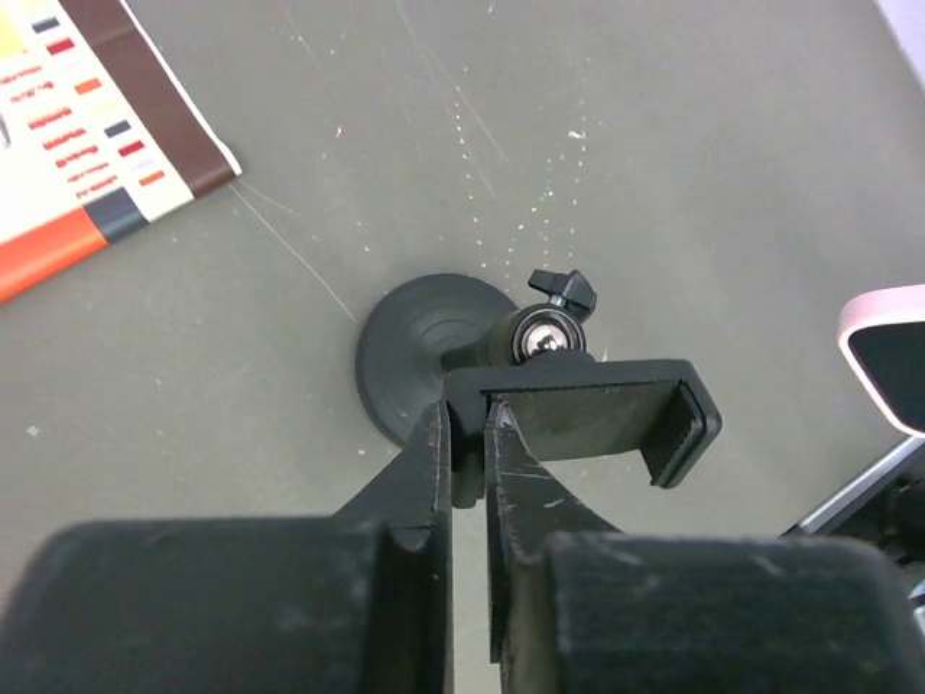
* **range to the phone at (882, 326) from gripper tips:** 116 mm.
